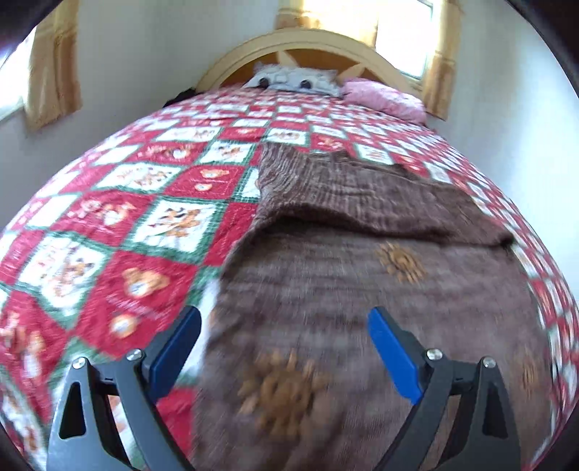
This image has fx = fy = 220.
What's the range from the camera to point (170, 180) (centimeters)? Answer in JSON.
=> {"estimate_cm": 26.9}
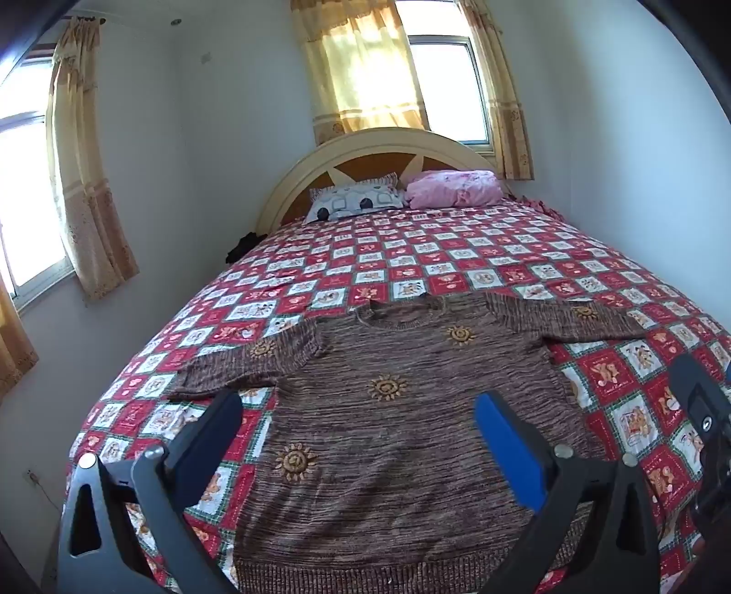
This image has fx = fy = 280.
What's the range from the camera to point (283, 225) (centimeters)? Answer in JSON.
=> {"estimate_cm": 190.6}
